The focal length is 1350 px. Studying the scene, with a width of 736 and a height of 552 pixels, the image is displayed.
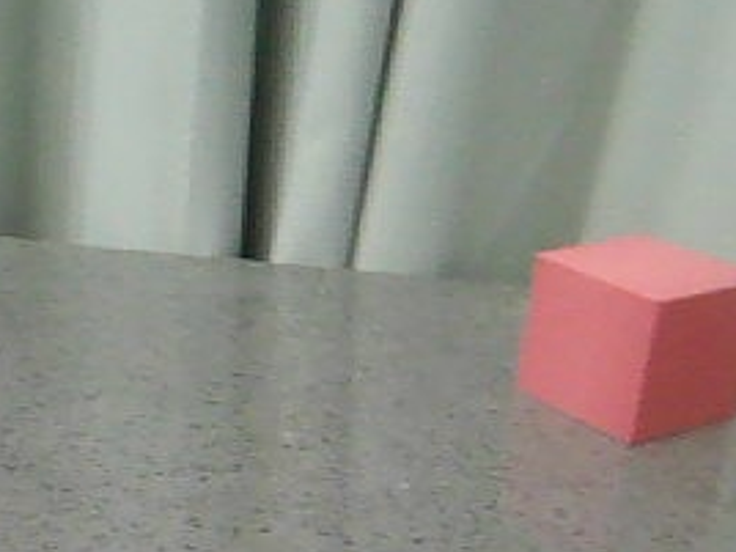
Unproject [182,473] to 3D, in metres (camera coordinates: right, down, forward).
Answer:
(-0.066, 0.071, 0.478)

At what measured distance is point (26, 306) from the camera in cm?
61.8

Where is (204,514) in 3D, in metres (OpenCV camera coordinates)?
(-0.055, 0.081, 0.452)

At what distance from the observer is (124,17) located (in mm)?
687

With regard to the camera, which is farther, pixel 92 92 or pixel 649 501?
pixel 92 92

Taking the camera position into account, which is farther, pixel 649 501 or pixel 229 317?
pixel 229 317

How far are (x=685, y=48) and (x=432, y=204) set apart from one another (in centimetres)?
14.2

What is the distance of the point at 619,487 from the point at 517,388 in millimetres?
85

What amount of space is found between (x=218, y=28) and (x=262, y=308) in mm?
145

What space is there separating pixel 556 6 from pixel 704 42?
74mm

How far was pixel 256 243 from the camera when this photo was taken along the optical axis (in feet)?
2.41

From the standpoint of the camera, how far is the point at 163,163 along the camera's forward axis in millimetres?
704

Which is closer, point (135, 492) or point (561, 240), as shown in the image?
point (135, 492)

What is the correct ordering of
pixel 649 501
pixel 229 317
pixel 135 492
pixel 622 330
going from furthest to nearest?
1. pixel 229 317
2. pixel 622 330
3. pixel 649 501
4. pixel 135 492

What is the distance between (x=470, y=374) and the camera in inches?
23.18

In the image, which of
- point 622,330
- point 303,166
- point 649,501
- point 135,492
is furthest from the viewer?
point 303,166

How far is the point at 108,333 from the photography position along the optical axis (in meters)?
0.59

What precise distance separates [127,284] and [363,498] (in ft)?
0.75

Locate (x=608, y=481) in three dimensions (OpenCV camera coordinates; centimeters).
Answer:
(8.6, 7.5, 50.6)

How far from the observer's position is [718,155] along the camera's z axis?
0.71 metres

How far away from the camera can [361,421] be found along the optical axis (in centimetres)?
53.4

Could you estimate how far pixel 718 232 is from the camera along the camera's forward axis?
0.72 meters

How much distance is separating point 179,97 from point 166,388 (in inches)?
7.88
